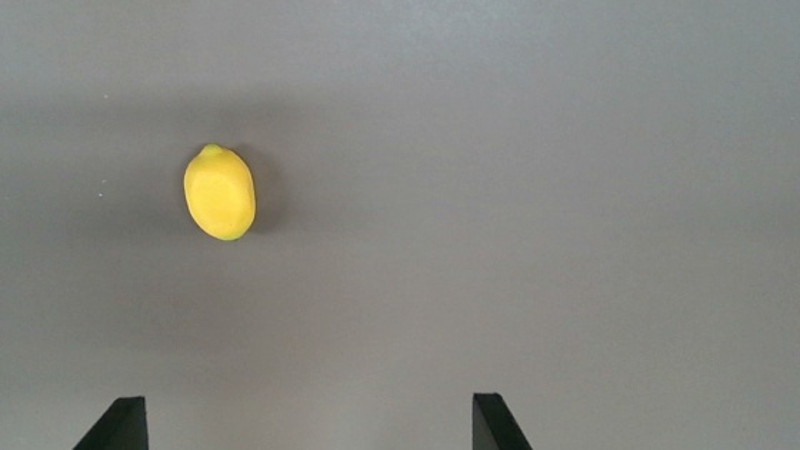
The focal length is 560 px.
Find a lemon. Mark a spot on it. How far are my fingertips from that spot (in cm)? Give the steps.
Where the fingertips would meet: pixel (310, 404), depth ≈ 16.4 cm
Lemon: pixel (217, 179), depth ≈ 49.0 cm
Forward = object depth - fingertip depth = 49.0 - 16.4 = 32.6 cm
Right of the fingertips ≈ -10.3 cm
Down from the fingertips ≈ -8.1 cm
Total distance = √(forward² + right² + down²) = √(32.6² + (-10.3)² + (-8.1)²) = 35.1 cm
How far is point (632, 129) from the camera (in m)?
0.533
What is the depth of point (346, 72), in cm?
51.7
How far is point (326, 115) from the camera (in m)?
0.528
